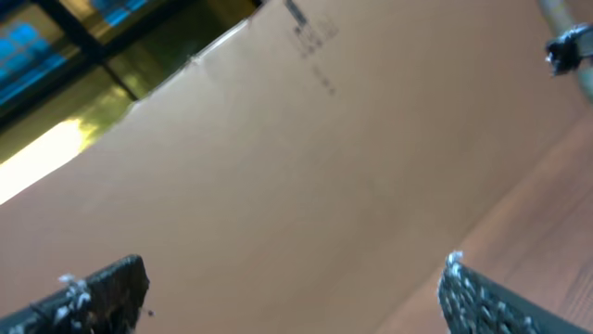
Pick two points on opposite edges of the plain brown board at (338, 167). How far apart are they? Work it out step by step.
True size ≈ 113.6 cm
Edge pixels: (63, 167), (531, 167)
Size in the image = 531 - 63 = 468 px
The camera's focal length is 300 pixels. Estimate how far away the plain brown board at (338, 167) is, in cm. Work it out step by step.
Depth = focal length · true size / size in the image = 300 · 113.6 / 468 = 72.8 cm
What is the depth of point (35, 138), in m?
2.13
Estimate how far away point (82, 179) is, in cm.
58.2
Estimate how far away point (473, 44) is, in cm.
77.3
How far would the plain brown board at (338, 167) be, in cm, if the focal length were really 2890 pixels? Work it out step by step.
Depth = focal length · true size / size in the image = 2890 · 113.6 / 468 = 701.5 cm
